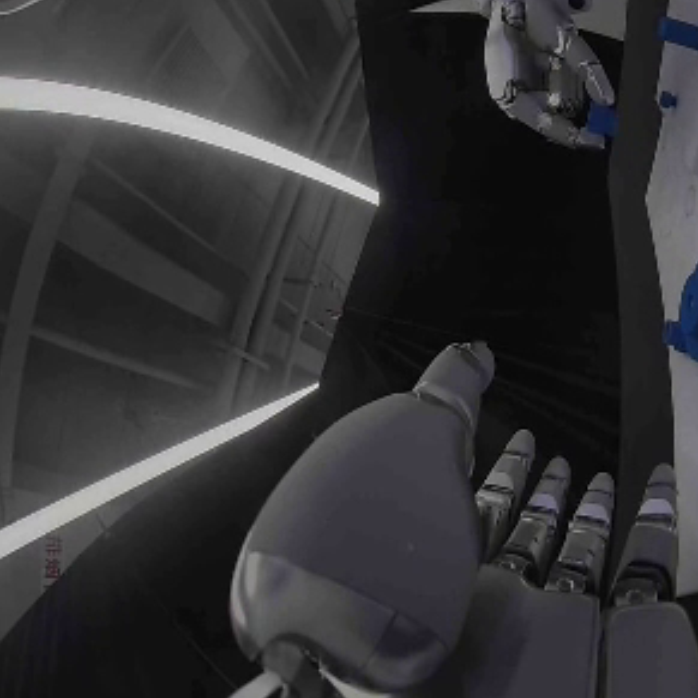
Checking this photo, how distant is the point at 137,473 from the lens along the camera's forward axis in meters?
1.383

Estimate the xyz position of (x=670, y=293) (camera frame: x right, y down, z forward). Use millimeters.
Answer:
(260, -42, 183)

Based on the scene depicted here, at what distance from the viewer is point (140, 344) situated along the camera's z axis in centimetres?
199.8

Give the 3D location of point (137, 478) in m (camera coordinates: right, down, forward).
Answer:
(-1.006, 0.454, 1.360)

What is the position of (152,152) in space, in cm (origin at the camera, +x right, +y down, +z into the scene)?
(-128.3, -97.4, 181.0)

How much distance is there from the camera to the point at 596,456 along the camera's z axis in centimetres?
67.5

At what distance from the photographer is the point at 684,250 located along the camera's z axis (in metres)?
0.160

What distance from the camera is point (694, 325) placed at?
0.116m

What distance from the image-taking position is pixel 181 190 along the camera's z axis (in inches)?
79.00

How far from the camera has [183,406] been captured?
2301 mm

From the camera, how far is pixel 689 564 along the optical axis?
96 mm

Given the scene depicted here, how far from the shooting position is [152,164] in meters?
1.831
